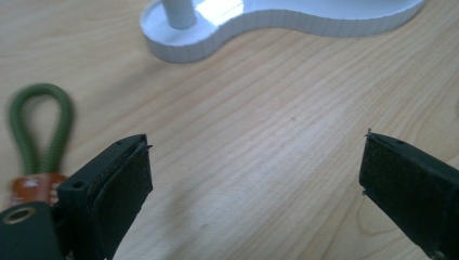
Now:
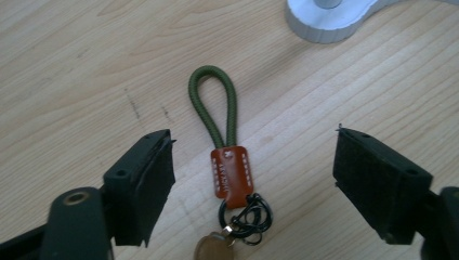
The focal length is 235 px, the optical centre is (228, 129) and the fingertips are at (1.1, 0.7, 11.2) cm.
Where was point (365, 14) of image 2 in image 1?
[215, 33]
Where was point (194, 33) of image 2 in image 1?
[44, 54]
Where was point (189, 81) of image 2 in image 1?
[14, 100]
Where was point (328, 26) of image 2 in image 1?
[176, 42]
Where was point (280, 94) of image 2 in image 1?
[126, 114]
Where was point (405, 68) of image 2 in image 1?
[260, 85]
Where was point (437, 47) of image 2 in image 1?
[290, 65]
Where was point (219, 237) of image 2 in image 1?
out of view
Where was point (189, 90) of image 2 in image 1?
[11, 110]
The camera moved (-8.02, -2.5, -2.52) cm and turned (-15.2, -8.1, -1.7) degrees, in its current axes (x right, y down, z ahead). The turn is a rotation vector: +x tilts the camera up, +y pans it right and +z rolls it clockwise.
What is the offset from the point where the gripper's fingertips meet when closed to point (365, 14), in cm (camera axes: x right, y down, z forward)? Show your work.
Match in image 1: (215, 33)
Lens distortion: small
Corrected for the turn = (215, 33) rotated by (15.2, 8.1, 1.7) degrees = (253, -51)
Disparity in x = 253 - 365 = -112 px
Pixels from centre = 253 - 228 = 25 px
Depth = (focal length * move right - pixels from centre * move ahead) / disparity = (235 * (-8.02) - 25 * (-2.52)) / (-112) = (-1884.7 - (-63)) / (-112) = -1821.7 / (-112) = 16.3 cm
Right of the camera ≈ 9.7 cm
Down from the camera ≈ -8.0 cm
From the fingertips = (right, down, depth) - fingertips = (9.7, -8.0, 16.3) - (1.1, 0.7, 11.2) = (8.6, -8.7, 5.1) cm
Between the fingers? no
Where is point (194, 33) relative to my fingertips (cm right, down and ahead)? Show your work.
Match in image 1: (44, 54)
Lens distortion: small
Corrected for the turn = (44, 54) rotated by (15.2, 8.1, 1.7) degrees = (77, -16)
Disparity in x = 77 - 194 = -117 px
Pixels from centre = 77 - 228 = -151 px
Depth = (focal length * move right - pixels from centre * move ahead) / disparity = (235 * (-8.02) - (-151) * (-2.52)) / (-117) = (-1884.7 - 380.52) / (-117) = -2265.22 / (-117) = 19.4 cm
Right of the camera = (x - centre x) * depth / focal length = (194 - 228) * 19.4 / 235 = -2.8 cm
Down from the camera = (y - centre y) * depth / focal length = (33 - 129) * 19.4 / 235 = -7.9 cm
From the fingertips = (right, down, depth) - fingertips = (-2.8, -7.9, 19.4) - (1.1, 0.7, 11.2) = (-3.9, -8.6, 8.2) cm
Between the fingers? no
